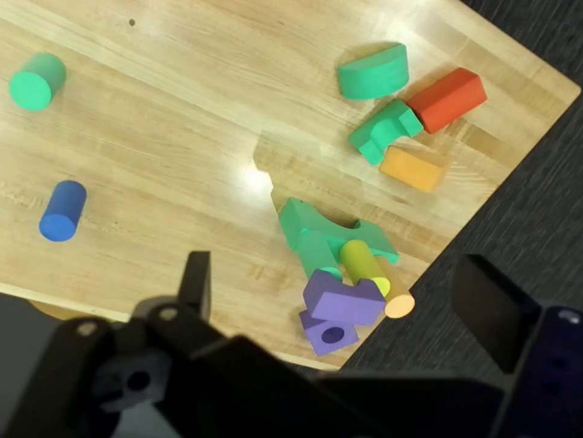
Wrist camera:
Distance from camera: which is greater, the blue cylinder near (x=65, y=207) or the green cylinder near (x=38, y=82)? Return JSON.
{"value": "blue cylinder"}
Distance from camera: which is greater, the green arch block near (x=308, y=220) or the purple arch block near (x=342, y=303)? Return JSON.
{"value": "green arch block"}
